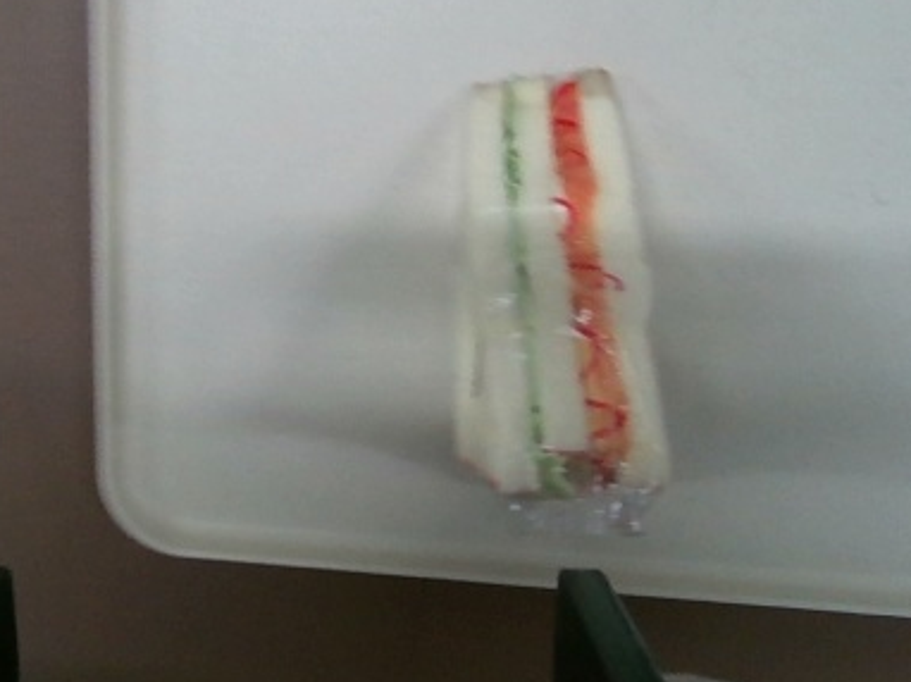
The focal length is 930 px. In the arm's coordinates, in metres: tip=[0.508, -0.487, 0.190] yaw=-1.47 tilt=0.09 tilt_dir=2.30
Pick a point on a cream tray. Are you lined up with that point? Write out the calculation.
Cream tray: pixel (287, 180)
Spot straight below the gripper: (362, 314)
Error right in the image ~ -0.027 m
Error up in the image ~ 0.051 m
Image right, in the arm's axes = (cos(yaw), sin(yaw)) = (cos(-1.47), sin(-1.47)) = (0.101, -0.995)
Image up, in the arm's axes = (-sin(yaw), cos(yaw)) = (0.995, 0.101)
Move = error right * image right + error up * image up = -0.027 * (0.101, -0.995) + 0.051 * (0.995, 0.101) = (0.048, 0.032) m
Target = tip + move = (0.508, -0.487) + (0.048, 0.032) = (0.556, -0.455) m
Distance to move = sqrt(0.048**2 + 0.032**2) = 0.058 m
Lined up (within 0.02 m)? 0.058 >= 0.02, so no
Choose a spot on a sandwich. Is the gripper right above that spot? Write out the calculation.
Sandwich: pixel (561, 296)
Spot straight below the gripper: (362, 314)
Error right in the image ~ 0.069 m
Error up in the image ~ 0.014 m
Image right, in the arm's axes = (cos(yaw), sin(yaw)) = (cos(-1.47), sin(-1.47)) = (0.101, -0.995)
Image up, in the arm's axes = (-sin(yaw), cos(yaw)) = (0.995, 0.101)
Move = error right * image right + error up * image up = 0.069 * (0.101, -0.995) + 0.014 * (0.995, 0.101) = (0.021, -0.067) m
Target = tip + move = (0.508, -0.487) + (0.021, -0.067) = (0.529, -0.554) m
Distance to move = sqrt(0.021**2 + (-0.067)**2) = 0.070 m
Lined up (within 0.02 m)? 0.070 >= 0.02, so no
